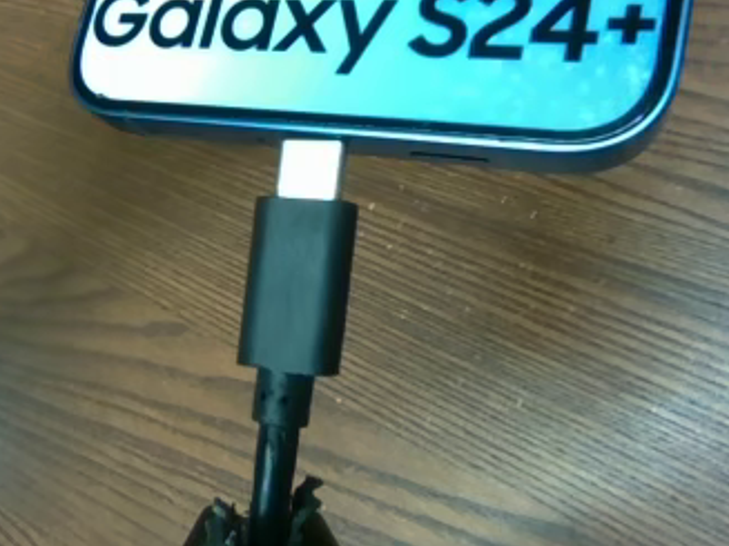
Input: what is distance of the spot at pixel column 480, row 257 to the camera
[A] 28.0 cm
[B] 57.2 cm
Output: A
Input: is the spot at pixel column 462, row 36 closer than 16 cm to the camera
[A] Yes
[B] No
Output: A
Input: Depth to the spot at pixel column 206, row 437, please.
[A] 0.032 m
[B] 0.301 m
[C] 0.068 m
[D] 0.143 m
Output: B
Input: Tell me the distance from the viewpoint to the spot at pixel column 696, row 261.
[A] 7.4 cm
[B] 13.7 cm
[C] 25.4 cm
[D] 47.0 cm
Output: C
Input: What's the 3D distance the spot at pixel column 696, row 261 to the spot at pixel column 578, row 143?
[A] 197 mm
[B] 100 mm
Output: A
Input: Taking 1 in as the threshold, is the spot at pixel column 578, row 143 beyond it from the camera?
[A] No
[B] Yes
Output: B
